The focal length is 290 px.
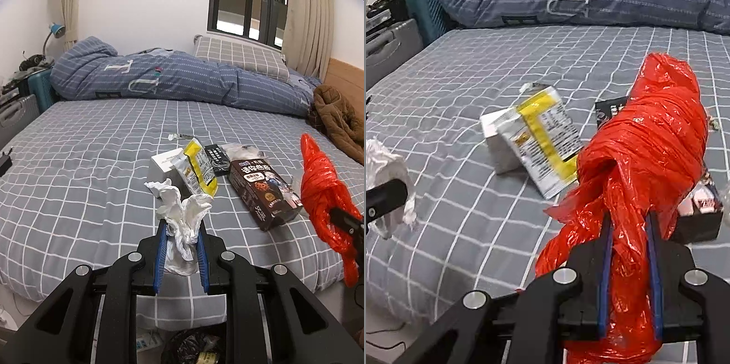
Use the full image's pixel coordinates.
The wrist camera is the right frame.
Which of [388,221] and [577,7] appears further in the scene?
[577,7]

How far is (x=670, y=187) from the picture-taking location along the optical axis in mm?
120

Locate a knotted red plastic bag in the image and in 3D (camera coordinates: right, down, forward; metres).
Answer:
(649, 145), at (0.045, -0.016, 0.122)

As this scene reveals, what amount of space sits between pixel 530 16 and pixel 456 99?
50.8 cm

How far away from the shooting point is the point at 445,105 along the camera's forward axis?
0.56 m

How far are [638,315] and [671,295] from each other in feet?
0.08

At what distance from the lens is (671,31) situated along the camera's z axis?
68.0cm

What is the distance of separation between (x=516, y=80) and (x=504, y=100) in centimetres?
10.1

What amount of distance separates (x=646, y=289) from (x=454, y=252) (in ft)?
0.82

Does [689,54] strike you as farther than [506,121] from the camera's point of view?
Yes

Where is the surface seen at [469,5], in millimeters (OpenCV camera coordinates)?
(-350, -651, 954)

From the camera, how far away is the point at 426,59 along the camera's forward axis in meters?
0.87

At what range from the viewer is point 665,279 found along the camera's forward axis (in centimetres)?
7.4

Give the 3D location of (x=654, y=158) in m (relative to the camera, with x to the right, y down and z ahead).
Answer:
(0.046, -0.010, 0.121)

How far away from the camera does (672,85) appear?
0.482 feet

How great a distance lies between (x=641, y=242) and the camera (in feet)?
0.32

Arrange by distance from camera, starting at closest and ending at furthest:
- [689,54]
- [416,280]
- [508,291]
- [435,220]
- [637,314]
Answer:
[637,314], [508,291], [416,280], [435,220], [689,54]

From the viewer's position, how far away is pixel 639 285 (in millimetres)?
92
